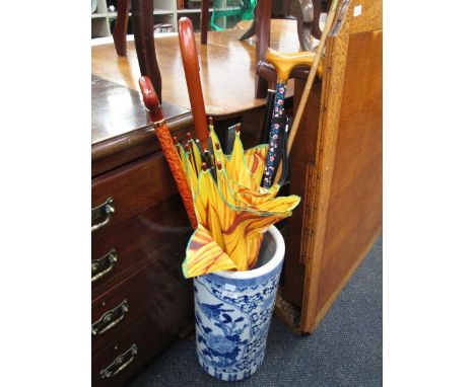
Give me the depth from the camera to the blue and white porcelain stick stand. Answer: 152 cm
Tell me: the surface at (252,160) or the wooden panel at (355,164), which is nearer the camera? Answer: The surface at (252,160)
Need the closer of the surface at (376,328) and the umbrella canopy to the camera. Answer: The umbrella canopy
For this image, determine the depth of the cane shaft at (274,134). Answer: 146 cm
